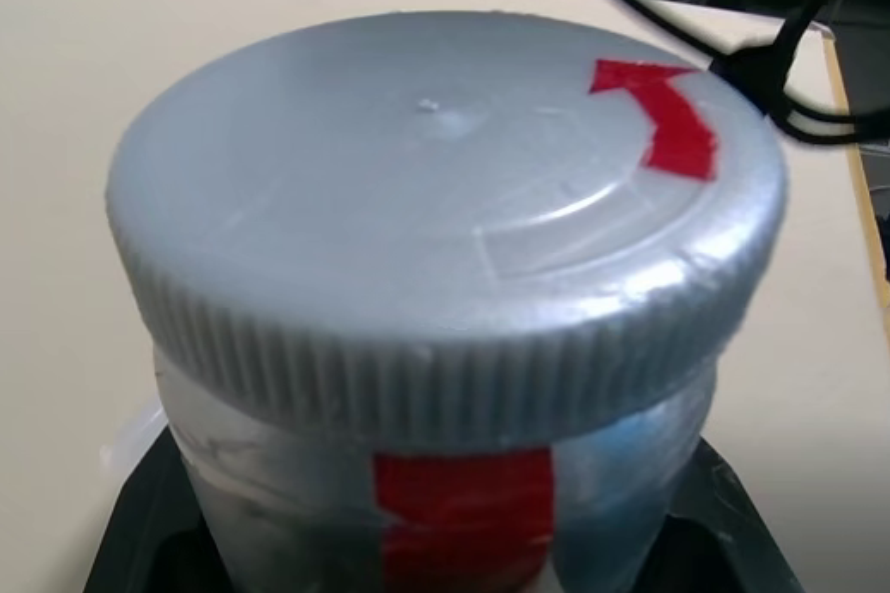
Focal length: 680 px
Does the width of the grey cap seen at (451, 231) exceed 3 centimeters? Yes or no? yes
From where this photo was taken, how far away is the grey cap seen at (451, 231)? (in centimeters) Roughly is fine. 6 centimeters
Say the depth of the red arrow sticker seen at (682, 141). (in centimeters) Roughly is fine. 6 centimeters
